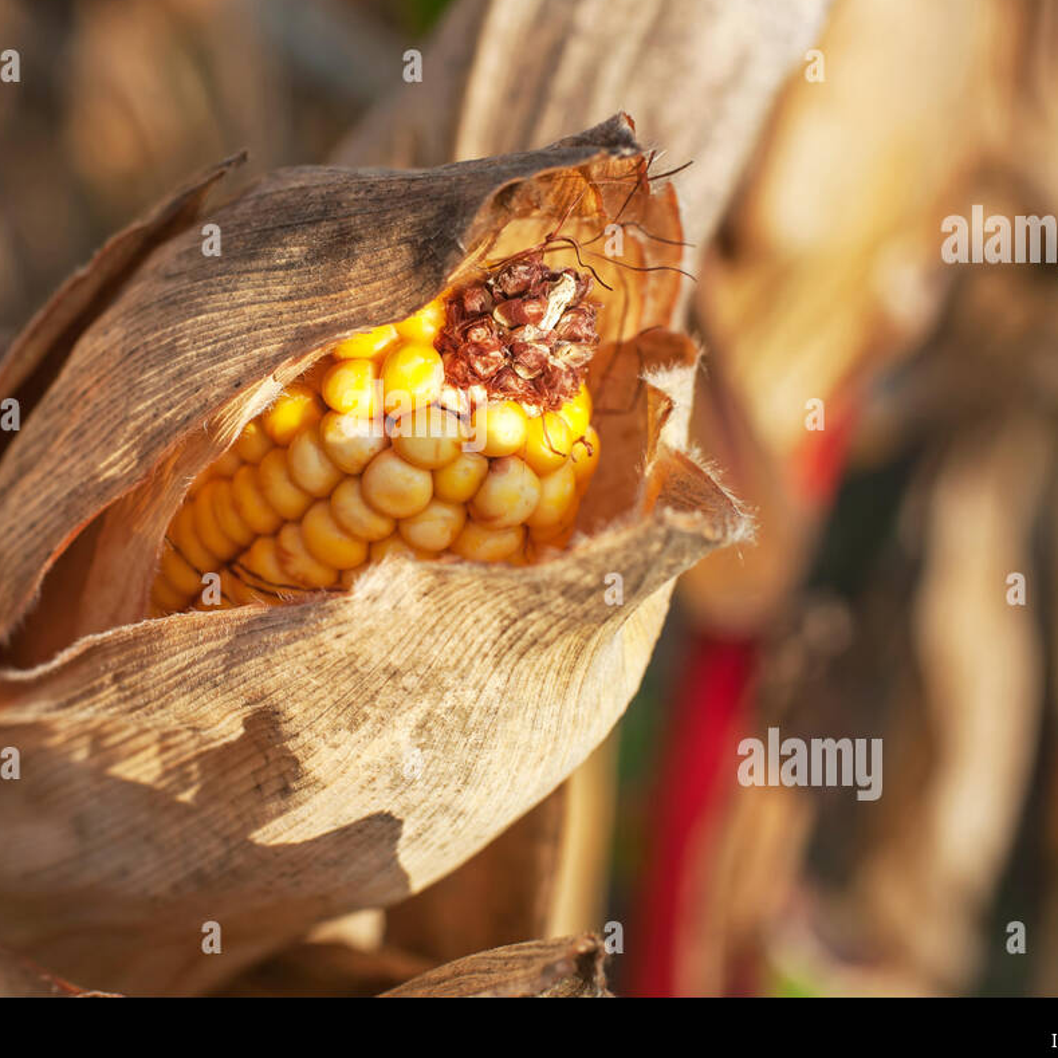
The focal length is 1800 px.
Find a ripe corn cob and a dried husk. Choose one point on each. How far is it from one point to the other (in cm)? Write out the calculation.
Ripe corn cob: at (404, 451), depth ≈ 21.3 cm
Dried husk: at (256, 689), depth ≈ 21.4 cm
Difference across the image ≈ 3.3 cm
Depth difference = 21.4 - 21.3 = 0.1 cm
Total distance = √(difference across the image² + depth difference²) = √(3.3² + 0.1²) = 3.3 cm
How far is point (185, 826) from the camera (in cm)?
24.0
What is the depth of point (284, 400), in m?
0.224
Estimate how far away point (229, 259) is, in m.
0.220
